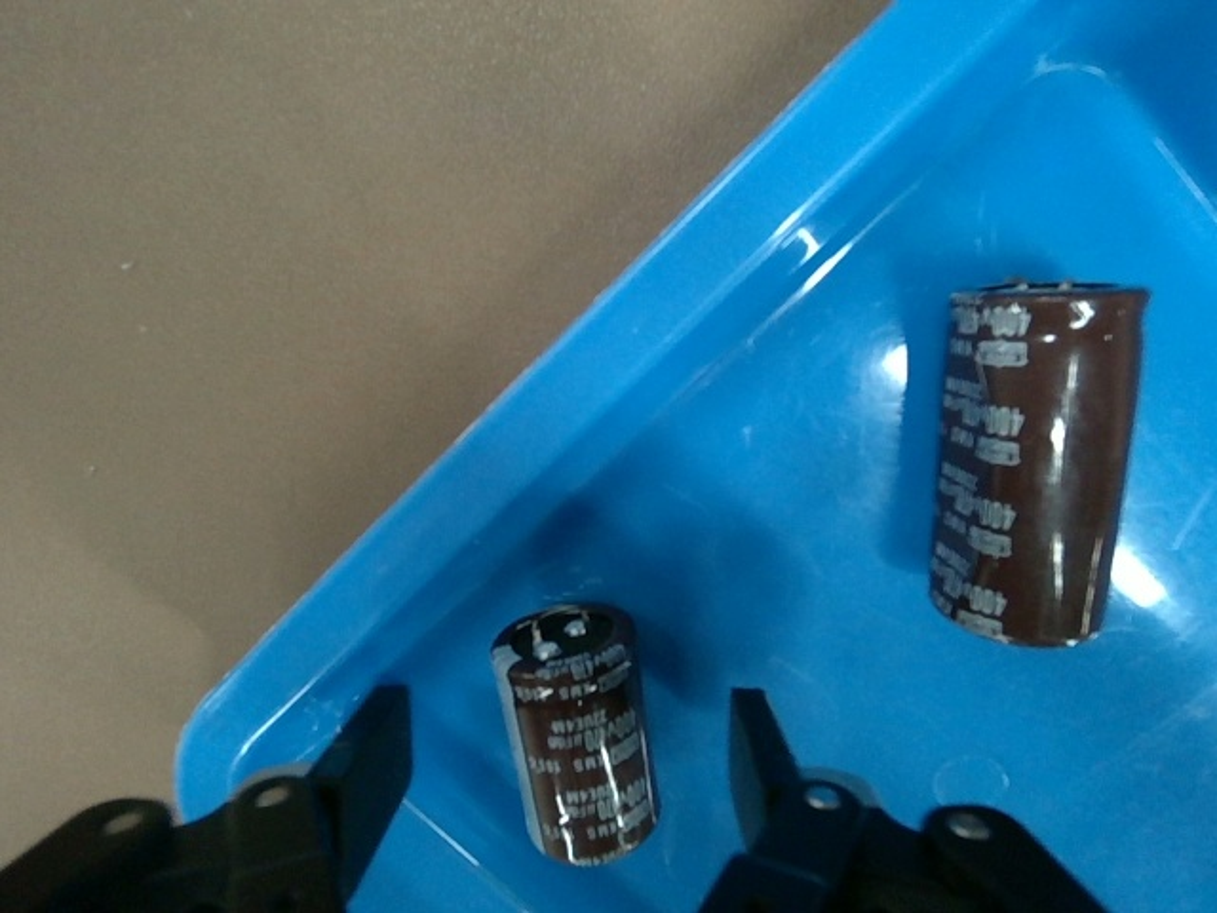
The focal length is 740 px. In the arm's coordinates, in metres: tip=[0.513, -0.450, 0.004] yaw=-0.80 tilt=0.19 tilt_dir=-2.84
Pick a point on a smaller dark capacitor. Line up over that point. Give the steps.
Smaller dark capacitor: at (575, 756)
Where the gripper would land: (568, 743)
Error right in the image ≈ 0.004 m
Error up in the image ≈ 0.009 m
Image right, in the arm's axes = (cos(yaw), sin(yaw)) = (cos(-0.80), sin(-0.80)) = (0.697, -0.717)
Image up, in the arm's axes = (-sin(yaw), cos(yaw)) = (0.717, 0.697)
Move = error right * image right + error up * image up = 0.004 * (0.697, -0.717) + 0.009 * (0.717, 0.697) = (0.009, 0.003) m
New position = tip + move = (0.513, -0.450) + (0.009, 0.003) = (0.522, -0.447) m
Distance to move = sqrt(0.009^2 + 0.003^2) = 0.009 m
Lined up already (within 0.02 m)? 0.009 < 0.02, so yes
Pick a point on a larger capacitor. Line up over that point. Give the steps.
Larger capacitor: at (1035, 466)
Where the gripper would land: (568, 743)
Error right in the image ≈ 0.083 m
Error up in the image ≈ 0.068 m
Image right, in the arm's axes = (cos(yaw), sin(yaw)) = (cos(-0.80), sin(-0.80)) = (0.697, -0.717)
Image up, in the arm's axes = (-sin(yaw), cos(yaw)) = (0.717, 0.697)
Move = error right * image right + error up * image up = 0.083 * (0.697, -0.717) + 0.068 * (0.717, 0.697) = (0.107, -0.012) m
New position = tip + move = (0.513, -0.450) + (0.107, -0.012) = (0.620, -0.462) m
Distance to move = sqrt(0.107^2 + (-0.012)^2) = 0.108 m
Lined up already (within 0.02 m)? 0.108 >= 0.02, so no
